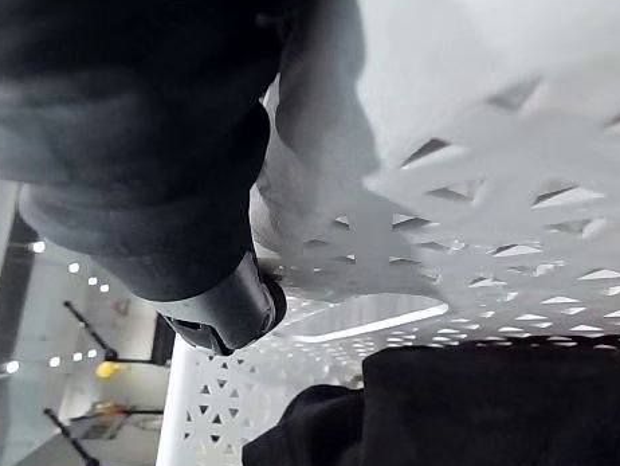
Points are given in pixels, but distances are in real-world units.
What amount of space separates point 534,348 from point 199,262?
0.128m

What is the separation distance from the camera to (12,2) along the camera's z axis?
0.036 metres

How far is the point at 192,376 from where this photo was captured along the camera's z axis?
0.222 meters

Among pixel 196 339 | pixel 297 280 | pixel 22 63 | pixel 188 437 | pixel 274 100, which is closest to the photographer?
pixel 22 63

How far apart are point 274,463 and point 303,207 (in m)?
0.115

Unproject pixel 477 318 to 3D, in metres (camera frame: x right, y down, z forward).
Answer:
(0.055, 0.029, 0.136)

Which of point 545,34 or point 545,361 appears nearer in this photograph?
point 545,34

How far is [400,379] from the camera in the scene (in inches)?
5.55

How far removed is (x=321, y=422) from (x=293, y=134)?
12.6 cm

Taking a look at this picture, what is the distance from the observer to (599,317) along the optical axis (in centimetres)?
12.4

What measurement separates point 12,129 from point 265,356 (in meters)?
0.216

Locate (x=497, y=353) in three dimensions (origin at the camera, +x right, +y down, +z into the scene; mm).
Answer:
(65, 42, 141)

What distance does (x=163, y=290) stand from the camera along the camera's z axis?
67mm

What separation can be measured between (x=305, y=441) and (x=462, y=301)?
8.1cm

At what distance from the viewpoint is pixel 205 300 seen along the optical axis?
74 millimetres

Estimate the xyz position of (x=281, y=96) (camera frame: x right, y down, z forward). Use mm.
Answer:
(-4, -20, 62)

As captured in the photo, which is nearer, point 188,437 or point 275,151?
point 275,151

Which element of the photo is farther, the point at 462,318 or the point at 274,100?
the point at 462,318

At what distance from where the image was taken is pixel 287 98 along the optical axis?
61 mm

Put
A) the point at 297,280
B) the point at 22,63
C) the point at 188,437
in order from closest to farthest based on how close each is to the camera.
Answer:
the point at 22,63 < the point at 297,280 < the point at 188,437

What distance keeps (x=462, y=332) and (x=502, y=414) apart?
3.5 centimetres

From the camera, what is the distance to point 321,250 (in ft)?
0.318

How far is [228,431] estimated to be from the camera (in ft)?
0.728
